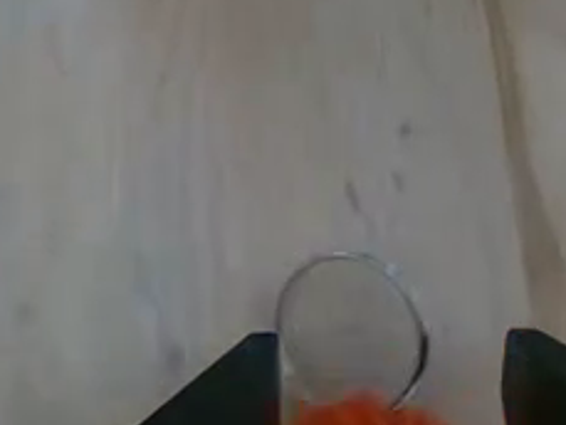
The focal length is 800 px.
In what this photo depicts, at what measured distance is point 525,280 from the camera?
4.81 inches

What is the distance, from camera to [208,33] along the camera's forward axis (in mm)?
129

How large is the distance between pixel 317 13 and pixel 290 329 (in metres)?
0.051

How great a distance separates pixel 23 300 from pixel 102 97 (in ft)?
0.110

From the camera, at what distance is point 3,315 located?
0.122m

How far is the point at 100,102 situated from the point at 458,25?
0.059 meters

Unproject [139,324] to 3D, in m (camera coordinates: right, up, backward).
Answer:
(-0.022, -0.017, -0.121)

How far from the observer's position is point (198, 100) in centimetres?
12.7

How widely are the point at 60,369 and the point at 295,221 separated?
42mm

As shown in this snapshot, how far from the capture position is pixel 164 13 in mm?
130

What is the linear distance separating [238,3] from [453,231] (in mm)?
50

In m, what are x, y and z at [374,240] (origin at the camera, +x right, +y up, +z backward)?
(0.014, -0.004, -0.123)

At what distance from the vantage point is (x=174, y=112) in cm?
12.7

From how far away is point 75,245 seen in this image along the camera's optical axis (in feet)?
0.405

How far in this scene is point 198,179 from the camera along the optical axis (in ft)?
0.410

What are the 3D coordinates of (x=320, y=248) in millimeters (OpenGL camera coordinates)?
(6, -6, -123)

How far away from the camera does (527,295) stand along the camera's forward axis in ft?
0.399

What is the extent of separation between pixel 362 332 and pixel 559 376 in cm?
3.9
